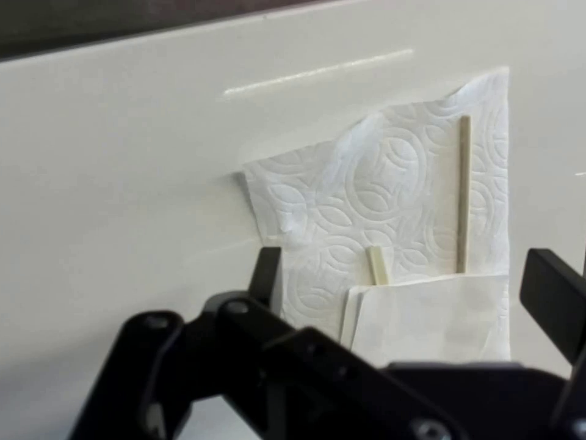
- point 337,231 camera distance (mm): 268
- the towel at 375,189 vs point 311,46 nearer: point 311,46
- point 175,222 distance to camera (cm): 24
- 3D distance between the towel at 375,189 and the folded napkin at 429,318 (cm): 11
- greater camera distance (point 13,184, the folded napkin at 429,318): folded napkin at 429,318
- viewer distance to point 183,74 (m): 0.21
